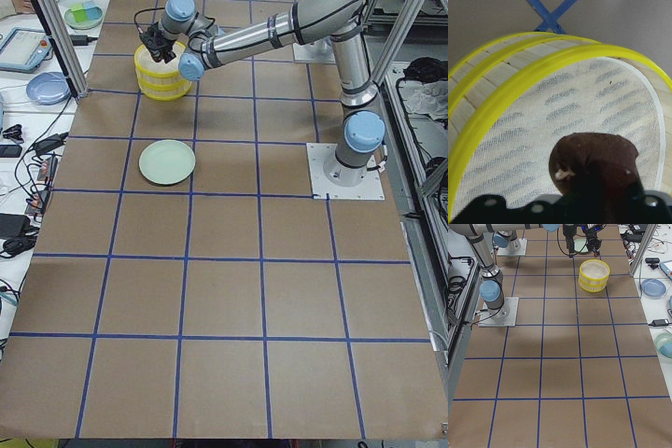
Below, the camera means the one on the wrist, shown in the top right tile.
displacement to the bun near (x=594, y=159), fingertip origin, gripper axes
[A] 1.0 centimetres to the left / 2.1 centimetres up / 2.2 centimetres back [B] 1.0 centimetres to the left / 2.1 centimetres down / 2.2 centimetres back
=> A
